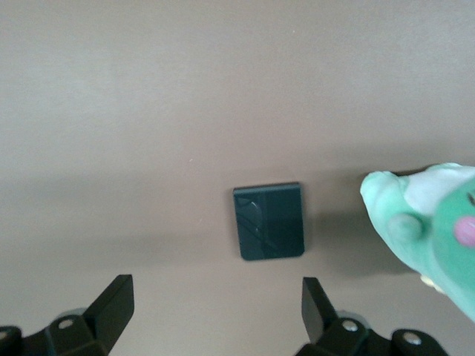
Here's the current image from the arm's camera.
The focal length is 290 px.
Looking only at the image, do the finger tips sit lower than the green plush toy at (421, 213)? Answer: Yes.
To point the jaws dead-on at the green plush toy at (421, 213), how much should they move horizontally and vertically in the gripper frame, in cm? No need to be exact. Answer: The sideways and vertical offset from the gripper's axis to the green plush toy at (421, 213) is 15 cm to the right and 3 cm up.
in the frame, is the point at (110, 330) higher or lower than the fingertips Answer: The point at (110, 330) is lower in the frame.
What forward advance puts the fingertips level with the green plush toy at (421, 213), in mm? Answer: The green plush toy at (421, 213) is 54 mm ahead.
